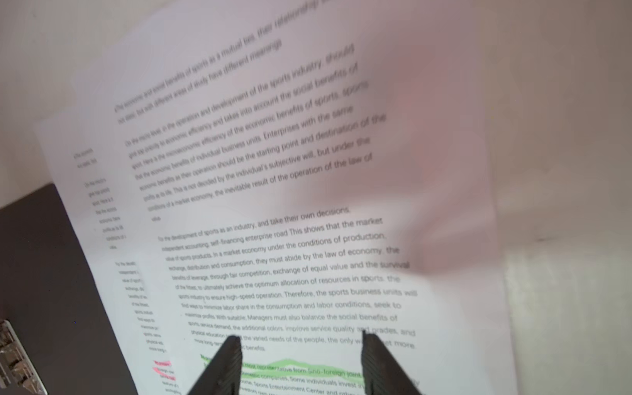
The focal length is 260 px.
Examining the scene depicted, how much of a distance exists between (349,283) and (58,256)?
25.0cm

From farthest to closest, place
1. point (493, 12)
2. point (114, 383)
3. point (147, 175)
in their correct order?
1. point (114, 383)
2. point (147, 175)
3. point (493, 12)

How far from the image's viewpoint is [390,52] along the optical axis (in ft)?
0.325

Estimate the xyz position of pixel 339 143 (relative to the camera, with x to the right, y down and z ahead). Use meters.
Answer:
(0.010, -0.022, 0.113)

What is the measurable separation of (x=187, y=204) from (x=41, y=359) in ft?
1.068

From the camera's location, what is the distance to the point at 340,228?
0.123 m

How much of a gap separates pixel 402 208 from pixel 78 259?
0.249 m

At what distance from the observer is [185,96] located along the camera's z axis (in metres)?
0.131

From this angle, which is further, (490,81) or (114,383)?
(114,383)

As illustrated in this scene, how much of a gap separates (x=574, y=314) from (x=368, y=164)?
0.301 feet

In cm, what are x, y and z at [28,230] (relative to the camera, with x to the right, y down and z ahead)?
(-25.7, 2.8, 21.4)

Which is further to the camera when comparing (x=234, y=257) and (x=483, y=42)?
(x=234, y=257)

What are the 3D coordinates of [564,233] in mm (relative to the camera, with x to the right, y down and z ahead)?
(87, 12, 97)

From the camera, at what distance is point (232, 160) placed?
0.131 meters

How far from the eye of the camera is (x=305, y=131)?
0.116 meters

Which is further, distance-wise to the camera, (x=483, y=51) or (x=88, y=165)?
(x=88, y=165)

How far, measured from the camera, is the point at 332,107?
0.110m

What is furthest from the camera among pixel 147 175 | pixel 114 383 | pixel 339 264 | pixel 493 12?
pixel 114 383

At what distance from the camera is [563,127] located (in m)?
0.090

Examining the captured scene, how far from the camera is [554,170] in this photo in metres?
0.094

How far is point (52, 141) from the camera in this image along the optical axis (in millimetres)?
174

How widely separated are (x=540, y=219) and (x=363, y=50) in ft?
0.284

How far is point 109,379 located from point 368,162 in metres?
0.309
